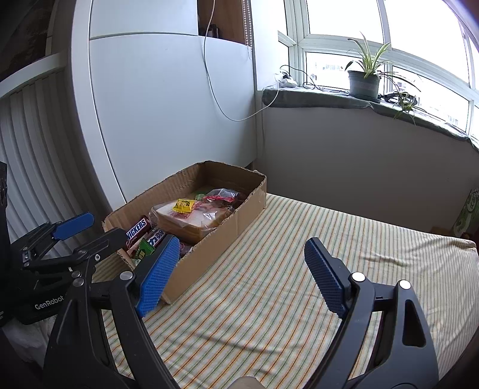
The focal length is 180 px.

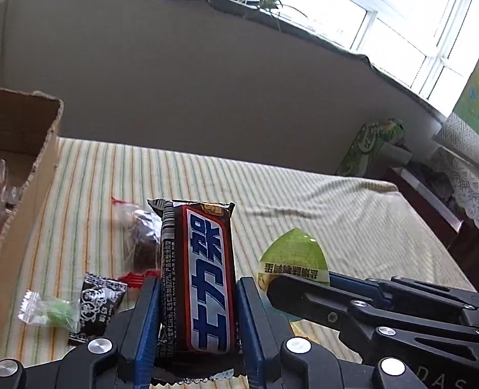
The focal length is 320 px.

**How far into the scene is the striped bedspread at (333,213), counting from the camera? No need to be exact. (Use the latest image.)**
392 mm

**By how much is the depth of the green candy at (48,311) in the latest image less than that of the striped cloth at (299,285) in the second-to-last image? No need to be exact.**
56 mm

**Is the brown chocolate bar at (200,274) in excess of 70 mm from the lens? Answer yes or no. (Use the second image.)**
yes

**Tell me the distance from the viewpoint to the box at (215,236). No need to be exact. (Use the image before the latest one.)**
225 mm

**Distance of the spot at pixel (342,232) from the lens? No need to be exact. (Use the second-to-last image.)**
272 mm

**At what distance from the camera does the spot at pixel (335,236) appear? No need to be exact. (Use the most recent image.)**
353 mm

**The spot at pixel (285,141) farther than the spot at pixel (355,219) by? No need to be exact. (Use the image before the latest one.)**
449 mm

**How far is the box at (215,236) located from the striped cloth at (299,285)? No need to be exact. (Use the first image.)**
128 mm

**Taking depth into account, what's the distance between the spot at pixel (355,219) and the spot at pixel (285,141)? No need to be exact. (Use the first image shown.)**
518 mm

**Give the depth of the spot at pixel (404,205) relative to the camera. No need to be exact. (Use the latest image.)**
517 mm

